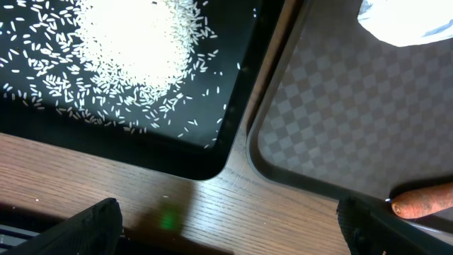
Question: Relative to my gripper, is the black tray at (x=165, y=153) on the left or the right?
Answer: The black tray at (x=165, y=153)? left.

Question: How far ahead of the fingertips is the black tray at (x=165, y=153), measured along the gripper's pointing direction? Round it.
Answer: Approximately 13 cm.

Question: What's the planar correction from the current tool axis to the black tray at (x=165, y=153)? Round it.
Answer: Move the gripper 6 cm left and 5 cm down.

